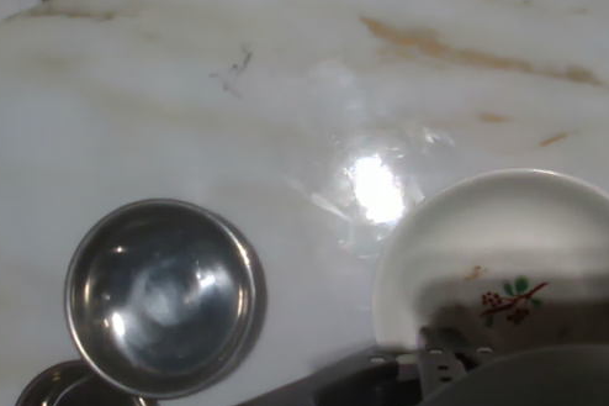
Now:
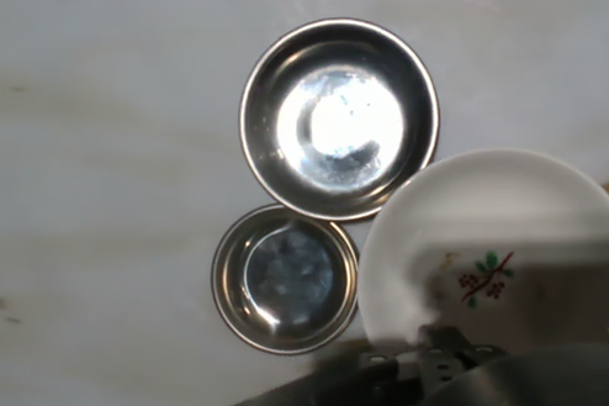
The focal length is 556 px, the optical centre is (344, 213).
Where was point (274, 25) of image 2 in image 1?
[125, 183]
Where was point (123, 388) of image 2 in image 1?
out of view
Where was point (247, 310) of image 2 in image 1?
out of view
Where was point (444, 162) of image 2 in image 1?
moved
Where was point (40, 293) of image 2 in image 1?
out of view
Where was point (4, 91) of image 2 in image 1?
out of view
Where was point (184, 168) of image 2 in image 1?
[13, 304]
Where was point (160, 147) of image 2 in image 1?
out of view
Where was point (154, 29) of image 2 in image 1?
[13, 164]
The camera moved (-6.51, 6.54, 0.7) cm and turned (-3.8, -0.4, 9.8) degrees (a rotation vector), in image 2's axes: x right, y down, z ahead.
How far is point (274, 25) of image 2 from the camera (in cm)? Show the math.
In image 1: (125, 183)
Lens distortion: small
With the camera's turn undone = (125, 183) rotated by (3.8, 0.4, -9.8) degrees = (124, 184)
Shift in y = 184 - 25 = 159 px
Pixels from centre = 184 - 213 = -29 px
Depth = (focal length * move down - pixels from centre * move ahead) / shift = (556 * 6.54 - (-29) * 0.7) / 159 = (3636.24 - (-20.3)) / 159 = 3656.54 / 159 = 23.0 cm
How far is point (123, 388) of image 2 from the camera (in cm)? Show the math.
In image 1: out of view, so can't triangulate
Depth by eye ≈ 24.1 cm
